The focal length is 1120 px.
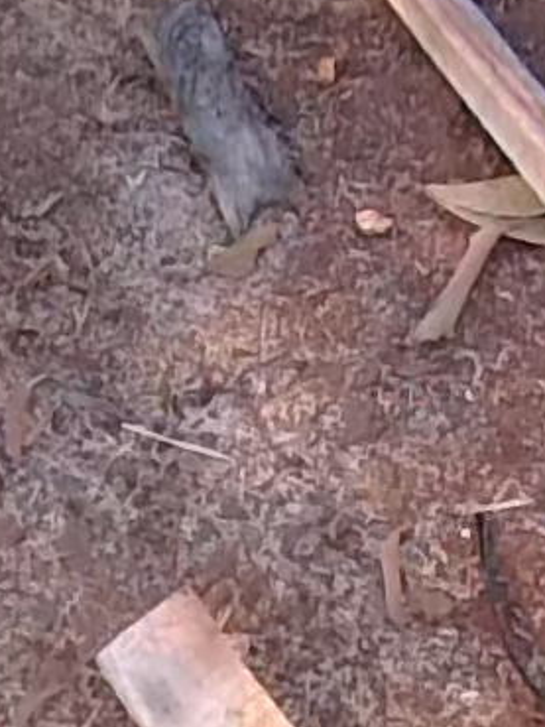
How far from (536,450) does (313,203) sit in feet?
0.719

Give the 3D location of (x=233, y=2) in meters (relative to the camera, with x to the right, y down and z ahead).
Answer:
(-0.029, -0.268, 0.828)

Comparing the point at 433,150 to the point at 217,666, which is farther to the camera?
the point at 433,150

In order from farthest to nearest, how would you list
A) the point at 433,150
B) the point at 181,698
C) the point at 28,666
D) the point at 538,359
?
the point at 433,150
the point at 538,359
the point at 28,666
the point at 181,698

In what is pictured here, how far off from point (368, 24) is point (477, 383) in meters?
0.308

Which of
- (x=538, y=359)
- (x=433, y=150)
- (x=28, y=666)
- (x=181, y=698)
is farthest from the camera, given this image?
(x=433, y=150)

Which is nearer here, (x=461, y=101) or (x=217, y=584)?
(x=217, y=584)

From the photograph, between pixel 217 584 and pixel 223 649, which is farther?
pixel 217 584

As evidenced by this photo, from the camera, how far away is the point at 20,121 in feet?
2.543

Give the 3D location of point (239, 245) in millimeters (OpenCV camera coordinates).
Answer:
(-21, -76, 714)

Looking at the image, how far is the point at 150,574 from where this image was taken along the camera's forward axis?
1.941 feet

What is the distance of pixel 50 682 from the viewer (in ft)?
1.864

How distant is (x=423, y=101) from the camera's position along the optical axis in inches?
30.59

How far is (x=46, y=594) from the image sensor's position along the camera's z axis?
593 mm

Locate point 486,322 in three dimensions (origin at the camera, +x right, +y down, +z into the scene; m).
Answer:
(0.131, -0.025, 0.679)

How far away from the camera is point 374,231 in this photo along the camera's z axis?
71.7cm

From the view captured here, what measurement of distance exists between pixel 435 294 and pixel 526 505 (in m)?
0.148

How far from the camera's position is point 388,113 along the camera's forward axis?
2.540 ft

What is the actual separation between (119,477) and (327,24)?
384 mm

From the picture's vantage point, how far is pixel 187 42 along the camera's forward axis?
31.27 inches

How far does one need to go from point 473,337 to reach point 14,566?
0.968 feet

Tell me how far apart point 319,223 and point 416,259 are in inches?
2.63

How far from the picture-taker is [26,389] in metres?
0.662
